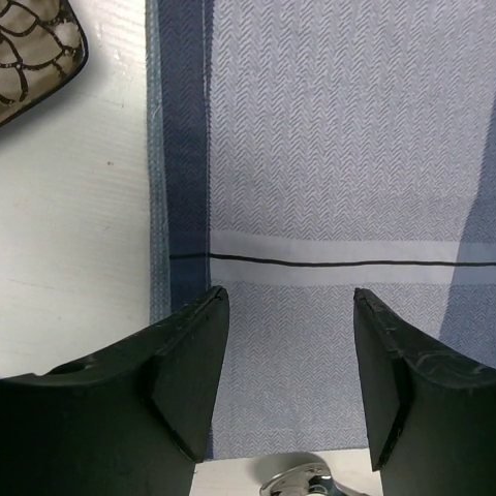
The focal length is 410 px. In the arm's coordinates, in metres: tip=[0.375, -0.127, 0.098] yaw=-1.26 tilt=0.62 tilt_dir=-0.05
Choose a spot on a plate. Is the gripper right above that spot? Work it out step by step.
Plate: at (33, 38)
Going straight down, the gripper lands at: (259, 239)
Error right in the picture: about -0.091 m
Error up in the picture: about 0.093 m
Picture right, in the arm's axes = (cos(yaw), sin(yaw)) = (cos(-1.26), sin(-1.26)) = (0.306, -0.952)
Picture up, in the arm's axes = (-sin(yaw), cos(yaw)) = (0.952, 0.306)
Move = error right * picture right + error up * picture up = -0.091 * (0.306, -0.952) + 0.093 * (0.952, 0.306) = (0.061, 0.115) m
Target = tip + move = (0.375, -0.127) + (0.061, 0.115) = (0.436, -0.012) m
Length of the move = sqrt(0.061^2 + 0.115^2) = 0.130 m
Lined up (within 0.02 m)? 0.130 >= 0.02, so no
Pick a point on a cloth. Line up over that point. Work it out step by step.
Cloth: at (434, 154)
Going straight down, the gripper lands at: (259, 239)
Error right in the picture: about 0.099 m
Error up in the picture: about 0.045 m
Picture right, in the arm's axes = (cos(yaw), sin(yaw)) = (cos(-1.26), sin(-1.26)) = (0.306, -0.952)
Picture up, in the arm's axes = (-sin(yaw), cos(yaw)) = (0.952, 0.306)
Move = error right * picture right + error up * picture up = 0.099 * (0.306, -0.952) + 0.045 * (0.952, 0.306) = (0.073, -0.080) m
Target = tip + move = (0.375, -0.127) + (0.073, -0.080) = (0.448, -0.207) m
Length of the move = sqrt(0.073^2 + (-0.080)^2) = 0.108 m
Lined up before moving (within 0.02 m)? 0.108 >= 0.02, so no
